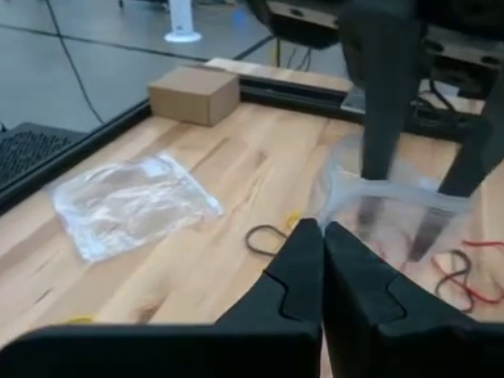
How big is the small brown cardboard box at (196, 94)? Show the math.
Physical span: about 14.1 cm
Opposite edges: (150, 86), (238, 102)
Apparent span = sqrt((238 - 150)^2 + (102 - 86)^2) = 89 px
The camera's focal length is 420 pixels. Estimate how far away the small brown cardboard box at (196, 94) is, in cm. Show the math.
Depth = focal length * physical span / apparent span = 420 * 14.1 / 89 = 66.5 cm
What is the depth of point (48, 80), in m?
2.817
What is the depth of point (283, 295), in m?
0.065
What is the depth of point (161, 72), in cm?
299.6
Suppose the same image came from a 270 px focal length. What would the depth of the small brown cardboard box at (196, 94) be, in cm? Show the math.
Depth = focal length * physical span / apparent span = 270 * 14.1 / 89 = 42.8 cm
